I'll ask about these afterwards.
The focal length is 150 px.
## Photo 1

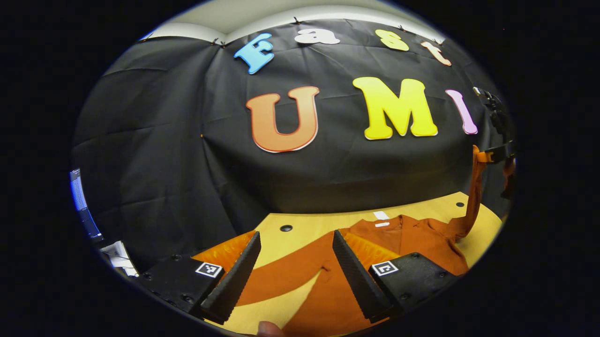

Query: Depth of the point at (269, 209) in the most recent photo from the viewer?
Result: 739 mm
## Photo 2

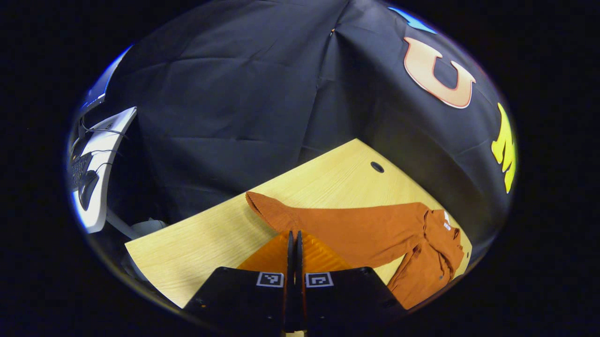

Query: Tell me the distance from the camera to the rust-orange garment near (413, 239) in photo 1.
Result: 303 mm
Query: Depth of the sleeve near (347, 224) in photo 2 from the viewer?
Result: 229 mm
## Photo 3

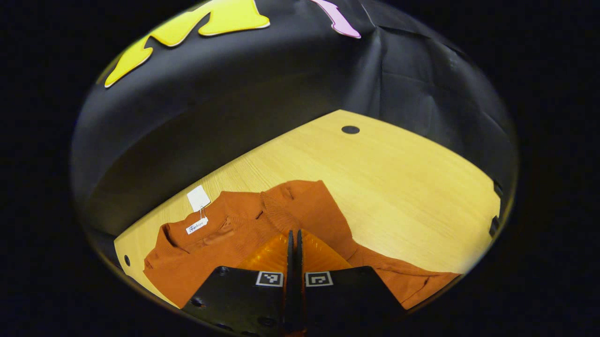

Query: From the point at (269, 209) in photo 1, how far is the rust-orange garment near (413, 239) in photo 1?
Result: 655 mm
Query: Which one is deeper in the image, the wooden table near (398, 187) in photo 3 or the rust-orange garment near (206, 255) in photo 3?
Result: The wooden table
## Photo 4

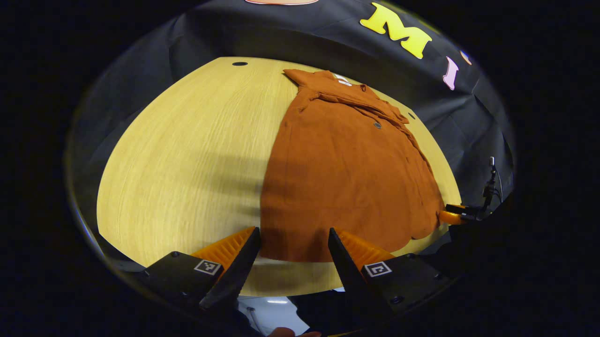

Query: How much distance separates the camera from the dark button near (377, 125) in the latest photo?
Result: 315 mm
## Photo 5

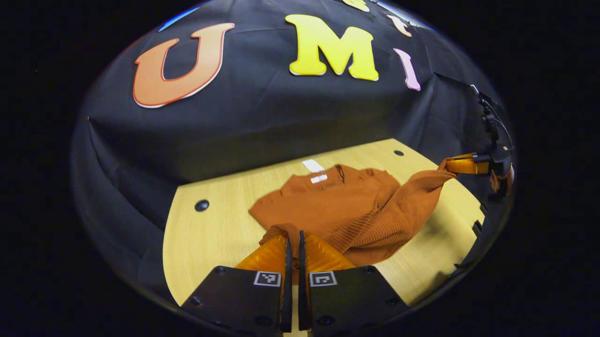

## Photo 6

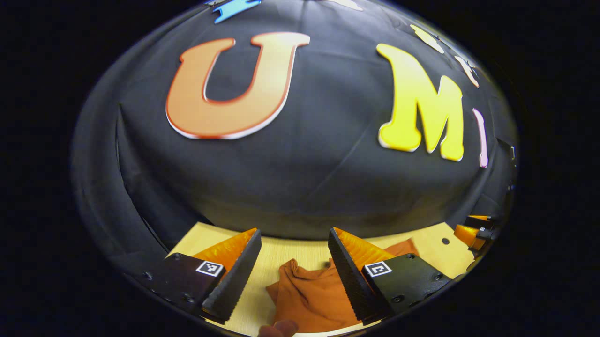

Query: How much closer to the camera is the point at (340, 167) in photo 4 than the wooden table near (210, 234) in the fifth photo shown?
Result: 99 mm
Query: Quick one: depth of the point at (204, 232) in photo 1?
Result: 596 mm
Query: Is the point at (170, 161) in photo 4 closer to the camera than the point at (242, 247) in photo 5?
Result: Yes
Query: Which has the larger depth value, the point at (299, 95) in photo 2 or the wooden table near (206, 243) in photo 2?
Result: The point at (299, 95) in photo 2
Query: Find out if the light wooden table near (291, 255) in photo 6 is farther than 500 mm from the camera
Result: No
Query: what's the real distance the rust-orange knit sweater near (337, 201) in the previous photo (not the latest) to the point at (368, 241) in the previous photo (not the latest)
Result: 190 mm
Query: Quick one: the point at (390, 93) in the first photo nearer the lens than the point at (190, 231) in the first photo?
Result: Yes
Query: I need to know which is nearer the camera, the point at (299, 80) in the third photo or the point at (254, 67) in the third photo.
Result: The point at (254, 67) in the third photo
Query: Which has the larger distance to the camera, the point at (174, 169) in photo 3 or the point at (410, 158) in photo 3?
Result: The point at (410, 158) in photo 3
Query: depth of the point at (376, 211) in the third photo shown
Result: 201 mm
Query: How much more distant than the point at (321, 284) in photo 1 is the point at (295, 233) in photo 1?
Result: 282 mm
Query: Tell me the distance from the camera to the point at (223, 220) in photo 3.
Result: 215 mm
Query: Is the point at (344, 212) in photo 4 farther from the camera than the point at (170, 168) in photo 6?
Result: No
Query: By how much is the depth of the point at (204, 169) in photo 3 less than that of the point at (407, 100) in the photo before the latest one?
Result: 214 mm
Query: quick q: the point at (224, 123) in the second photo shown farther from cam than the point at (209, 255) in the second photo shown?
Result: Yes
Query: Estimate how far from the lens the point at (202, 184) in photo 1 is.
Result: 627 mm
